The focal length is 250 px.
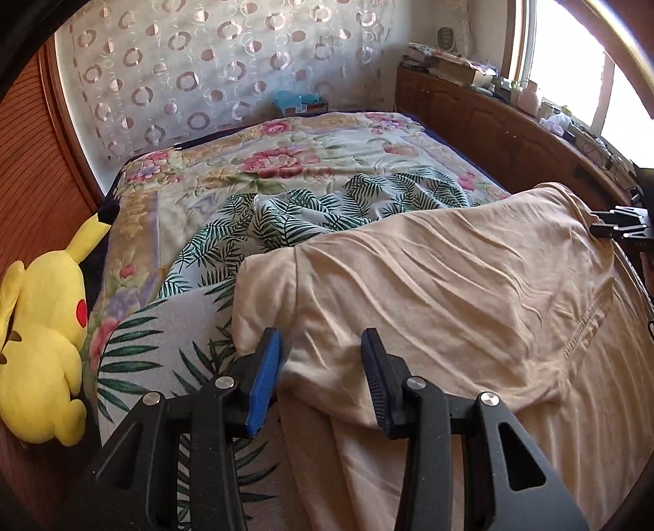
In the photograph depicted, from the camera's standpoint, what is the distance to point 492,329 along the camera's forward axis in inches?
4.62

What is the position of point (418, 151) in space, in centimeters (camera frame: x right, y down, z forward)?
(38.0, -47.7, 84.6)

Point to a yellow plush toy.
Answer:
(44, 339)

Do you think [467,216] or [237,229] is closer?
[467,216]

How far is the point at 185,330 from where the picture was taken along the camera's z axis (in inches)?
5.23

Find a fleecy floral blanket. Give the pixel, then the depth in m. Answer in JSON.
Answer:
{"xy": [285, 163], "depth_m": 0.768}

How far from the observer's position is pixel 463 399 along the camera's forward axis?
0.07 meters

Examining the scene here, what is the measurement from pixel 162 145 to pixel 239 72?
2.331ft

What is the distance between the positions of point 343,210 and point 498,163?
3.926 ft

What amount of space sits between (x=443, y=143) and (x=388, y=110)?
1.05m

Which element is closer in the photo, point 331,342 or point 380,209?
point 331,342

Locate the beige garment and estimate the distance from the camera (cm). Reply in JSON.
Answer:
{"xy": [429, 278], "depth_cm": 14.3}

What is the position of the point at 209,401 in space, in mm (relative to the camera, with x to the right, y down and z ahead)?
(-34, 39, 65)

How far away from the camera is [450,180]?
0.68 meters

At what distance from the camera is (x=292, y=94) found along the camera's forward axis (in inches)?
54.28

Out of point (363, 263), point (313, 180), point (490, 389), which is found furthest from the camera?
point (313, 180)

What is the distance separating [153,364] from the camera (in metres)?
0.12

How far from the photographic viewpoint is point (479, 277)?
5.56 inches

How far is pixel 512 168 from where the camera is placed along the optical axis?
3.297 feet

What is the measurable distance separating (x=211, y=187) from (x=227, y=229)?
259 mm
